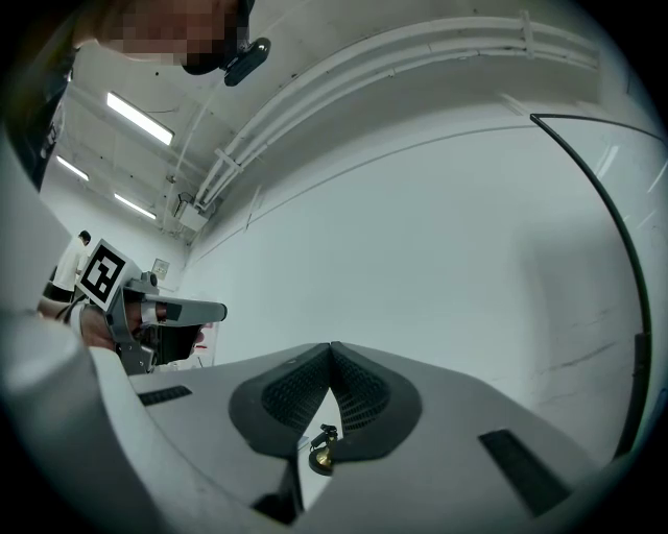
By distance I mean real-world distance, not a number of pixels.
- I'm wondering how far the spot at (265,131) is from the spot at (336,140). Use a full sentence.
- The estimated distance from the spot at (265,131) to the spot at (336,140) is 2.3 feet.
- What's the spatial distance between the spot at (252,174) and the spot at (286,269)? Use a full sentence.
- The actual distance between the spot at (252,174) and the spot at (286,269) is close to 8.9 feet.
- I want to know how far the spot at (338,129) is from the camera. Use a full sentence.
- The spot at (338,129) is at a depth of 4.7 feet.
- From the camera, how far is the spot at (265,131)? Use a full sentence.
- The range from the camera to the spot at (265,131) is 4.0 feet.
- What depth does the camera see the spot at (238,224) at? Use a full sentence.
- The depth of the spot at (238,224) is 6.0 feet.
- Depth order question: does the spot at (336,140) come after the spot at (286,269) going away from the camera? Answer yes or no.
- Yes.
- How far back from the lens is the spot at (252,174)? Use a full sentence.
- The distance from the camera to the spot at (252,174) comes out to 8.5 feet.
